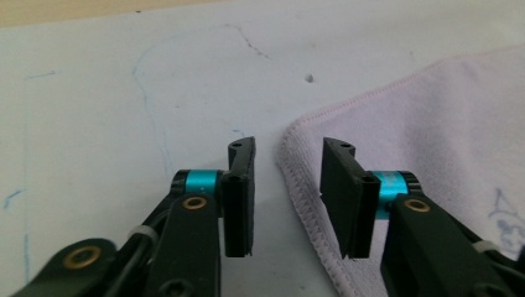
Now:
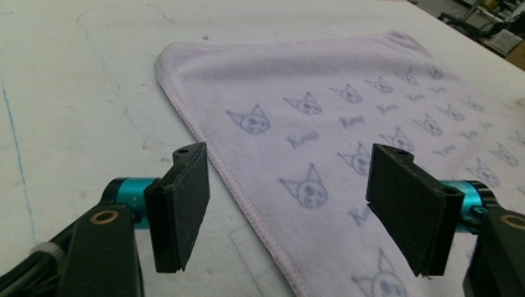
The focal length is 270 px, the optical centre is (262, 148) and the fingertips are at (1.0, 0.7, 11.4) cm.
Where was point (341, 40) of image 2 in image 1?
[517, 50]
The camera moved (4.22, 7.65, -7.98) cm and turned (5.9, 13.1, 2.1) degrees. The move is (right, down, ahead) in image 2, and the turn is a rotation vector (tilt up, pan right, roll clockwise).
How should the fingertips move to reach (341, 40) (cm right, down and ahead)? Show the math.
In image 1: (517, 50)
Lens distortion: small
Corrected for the turn = (517, 50) rotated by (-5.9, -13.1, -2.1) degrees = (412, 86)
Disparity in x = 412 − 341 = 71 px
Pixels from centre = 412 − 262 = 150 px
Depth = (focal length × move right − pixels from centre × move ahead) ÷ disparity = (270 × 4.22 − 150 × (-7.98)) ÷ 71 = (1139.4 − (-1197)) ÷ 71 = 2336.4 ÷ 71 = 32.9 cm
Right of the camera ≈ 9.7 cm
Down from the camera ≈ -13.4 cm
Offset = (right, down, depth) − fingertips = (9.7, -13.4, 32.9) − (1.0, 0.7, 11.4) = (8.7, -14.1, 21.5) cm
Would closing now pinch that exact spot? no
